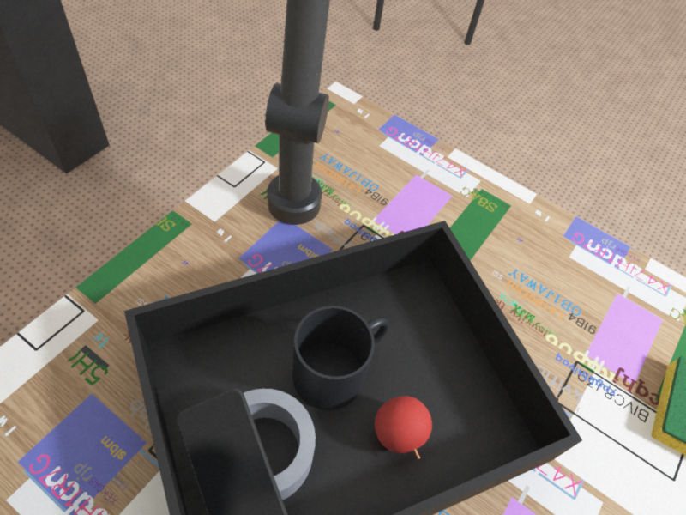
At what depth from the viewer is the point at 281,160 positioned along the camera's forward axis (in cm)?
71.0

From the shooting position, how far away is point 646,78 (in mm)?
2275

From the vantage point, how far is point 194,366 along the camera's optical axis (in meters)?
0.650

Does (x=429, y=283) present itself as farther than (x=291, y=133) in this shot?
Yes

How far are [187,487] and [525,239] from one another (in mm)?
552

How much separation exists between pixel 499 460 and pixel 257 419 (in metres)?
0.274

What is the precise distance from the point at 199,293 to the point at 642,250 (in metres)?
1.581

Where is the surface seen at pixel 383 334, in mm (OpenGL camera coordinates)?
(48, -90, -651)

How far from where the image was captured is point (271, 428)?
0.618 m

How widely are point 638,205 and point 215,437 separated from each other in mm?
1762

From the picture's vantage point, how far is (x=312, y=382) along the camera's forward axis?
0.582 meters

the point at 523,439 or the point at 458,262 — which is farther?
the point at 458,262

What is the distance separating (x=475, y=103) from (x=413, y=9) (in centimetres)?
61.7

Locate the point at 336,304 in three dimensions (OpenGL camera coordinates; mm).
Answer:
(-8, -60, -716)

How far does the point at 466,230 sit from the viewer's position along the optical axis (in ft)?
2.656

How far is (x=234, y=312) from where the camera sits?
67.8 cm

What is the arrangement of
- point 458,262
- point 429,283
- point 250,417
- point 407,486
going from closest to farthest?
point 250,417 → point 407,486 → point 458,262 → point 429,283

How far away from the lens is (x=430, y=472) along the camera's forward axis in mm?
608

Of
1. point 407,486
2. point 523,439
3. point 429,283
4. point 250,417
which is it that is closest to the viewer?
point 250,417

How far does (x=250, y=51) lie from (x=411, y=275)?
1.657 metres

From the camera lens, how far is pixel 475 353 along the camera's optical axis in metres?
0.695

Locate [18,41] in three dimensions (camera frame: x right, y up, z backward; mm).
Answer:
(-784, 521, -1347)
